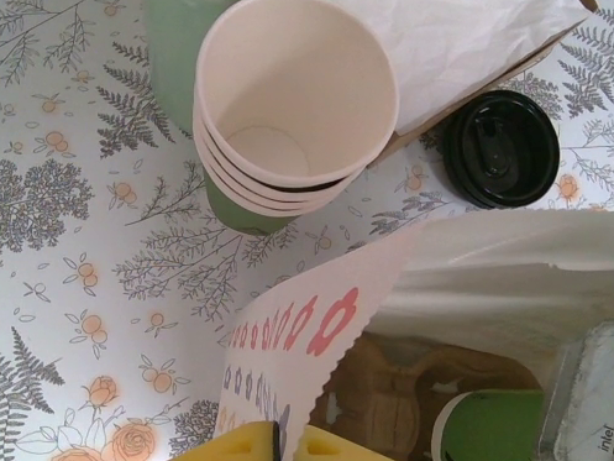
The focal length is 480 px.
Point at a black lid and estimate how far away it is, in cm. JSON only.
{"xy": [500, 140], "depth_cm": 37.8}
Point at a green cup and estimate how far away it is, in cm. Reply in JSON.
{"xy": [184, 4], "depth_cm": 22.5}
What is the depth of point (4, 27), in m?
0.343
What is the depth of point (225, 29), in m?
0.204
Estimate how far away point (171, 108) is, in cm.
33.6
